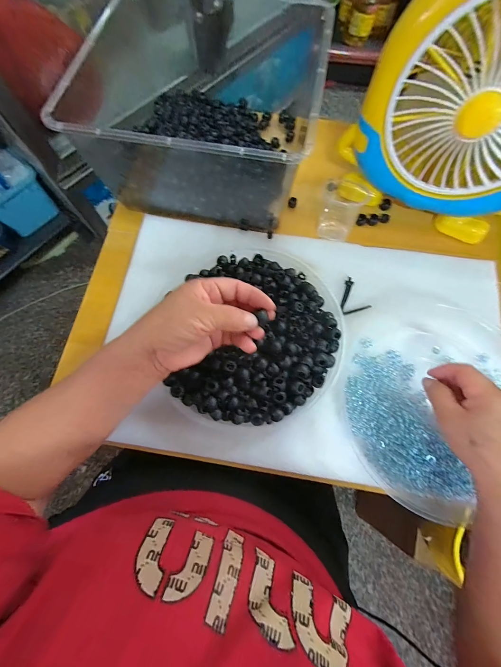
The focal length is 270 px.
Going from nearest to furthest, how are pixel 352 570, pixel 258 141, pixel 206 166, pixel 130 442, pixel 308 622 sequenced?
pixel 308 622 < pixel 130 442 < pixel 206 166 < pixel 258 141 < pixel 352 570

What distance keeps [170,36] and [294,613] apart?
139.7 cm

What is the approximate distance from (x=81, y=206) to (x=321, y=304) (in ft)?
2.802

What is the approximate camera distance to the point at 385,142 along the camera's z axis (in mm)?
358

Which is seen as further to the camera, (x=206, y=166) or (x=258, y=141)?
(x=258, y=141)

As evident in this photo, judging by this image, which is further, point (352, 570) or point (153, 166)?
point (352, 570)

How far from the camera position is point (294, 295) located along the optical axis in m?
0.334

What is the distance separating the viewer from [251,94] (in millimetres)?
1106

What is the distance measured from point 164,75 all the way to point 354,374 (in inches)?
47.58

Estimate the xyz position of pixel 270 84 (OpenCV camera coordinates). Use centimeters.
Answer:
(8.3, -103.0, 112.8)

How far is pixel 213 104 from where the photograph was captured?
50.1 cm

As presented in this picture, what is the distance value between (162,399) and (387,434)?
259 mm

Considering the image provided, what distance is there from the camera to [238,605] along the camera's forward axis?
7.34 inches

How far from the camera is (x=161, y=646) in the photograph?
154mm

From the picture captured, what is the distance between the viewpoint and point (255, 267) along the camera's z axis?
1.136 ft

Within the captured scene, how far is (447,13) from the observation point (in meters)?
0.265

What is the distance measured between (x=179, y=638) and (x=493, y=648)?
259 mm

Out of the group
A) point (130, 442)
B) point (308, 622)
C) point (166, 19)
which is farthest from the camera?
point (166, 19)

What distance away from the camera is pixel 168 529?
212mm

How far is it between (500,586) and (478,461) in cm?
9.7

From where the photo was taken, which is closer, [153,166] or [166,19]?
[153,166]

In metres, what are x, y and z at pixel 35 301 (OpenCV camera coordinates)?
(-0.765, -0.114, 0.975)

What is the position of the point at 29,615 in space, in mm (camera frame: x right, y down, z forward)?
(-119, 152, 147)
